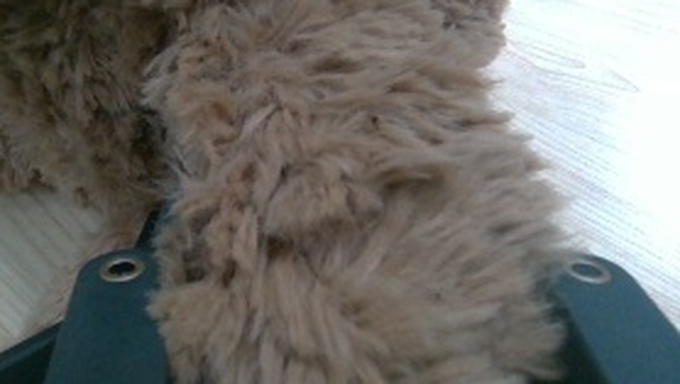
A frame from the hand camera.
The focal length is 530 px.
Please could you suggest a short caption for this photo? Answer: Close-up of shaggy brown fur
Does the spot at (561, 113) fall at a range of less than 500 millimeters from the camera? Answer yes or no. Answer: Yes
What depth does the camera see the point at (346, 226) at? Use a full sentence. Answer: The point at (346, 226) has a depth from the camera of 72 millimeters.
Distance of the spot at (612, 267) from the lens? Use a full sentence. Answer: From where the picture was taken, the spot at (612, 267) is about 82 millimeters away.
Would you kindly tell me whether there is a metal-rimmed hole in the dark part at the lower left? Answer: Yes, there is.
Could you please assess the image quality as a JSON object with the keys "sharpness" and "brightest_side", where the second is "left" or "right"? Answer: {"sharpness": "somewhat soft and blurry", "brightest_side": "right"}
How far are the point at (346, 226) and the spot at (223, 287) from each other? Use a full sentence. Answer: The straight-line distance between the point at (346, 226) and the spot at (223, 287) is 18 millimeters.
